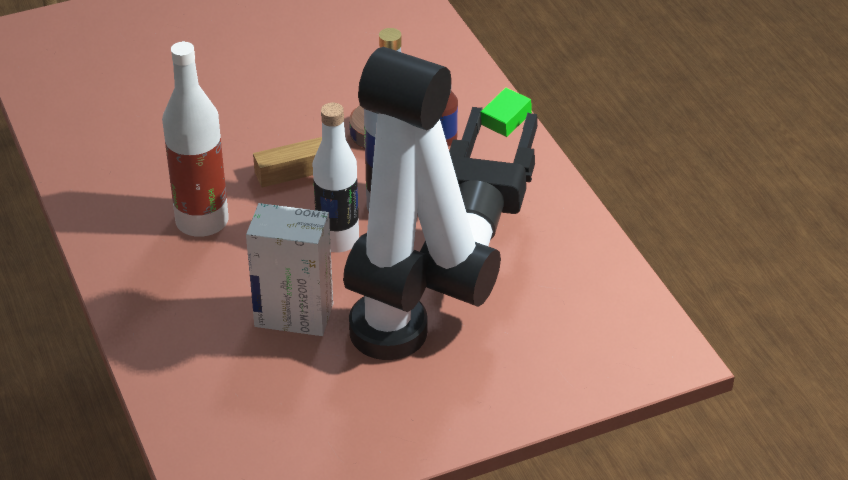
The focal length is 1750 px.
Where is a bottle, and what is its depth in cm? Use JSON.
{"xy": [194, 151], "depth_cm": 237.7}
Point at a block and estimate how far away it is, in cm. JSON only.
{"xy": [285, 162], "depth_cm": 254.5}
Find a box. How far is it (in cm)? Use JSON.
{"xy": [290, 269], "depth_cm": 226.4}
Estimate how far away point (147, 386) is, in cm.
227.2
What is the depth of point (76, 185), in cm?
256.4
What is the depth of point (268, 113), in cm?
268.8
